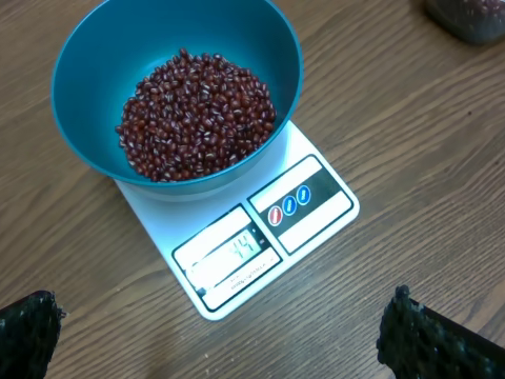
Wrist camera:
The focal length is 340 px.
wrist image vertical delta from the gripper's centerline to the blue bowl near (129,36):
6.3 cm up.
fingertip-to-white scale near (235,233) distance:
17.2 cm.
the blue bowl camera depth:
27.5 cm.
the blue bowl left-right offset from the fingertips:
7.7 cm left.
